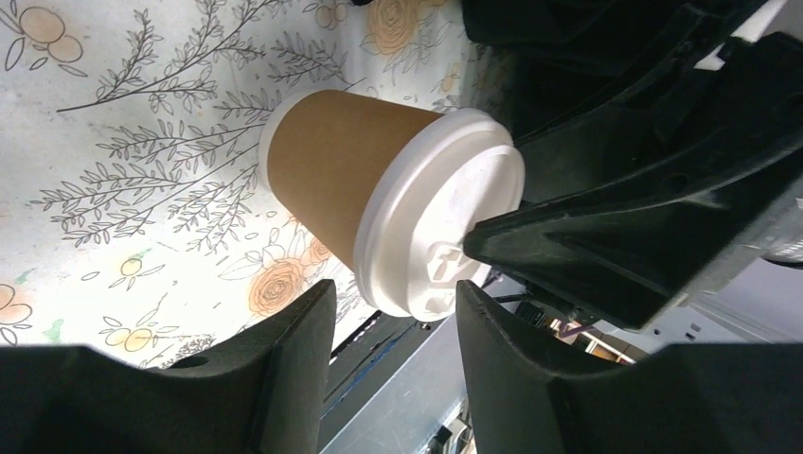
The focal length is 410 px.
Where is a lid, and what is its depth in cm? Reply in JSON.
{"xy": [450, 184], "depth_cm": 13.5}
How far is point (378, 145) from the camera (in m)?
0.145
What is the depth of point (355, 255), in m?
0.140
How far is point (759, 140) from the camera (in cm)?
11.5
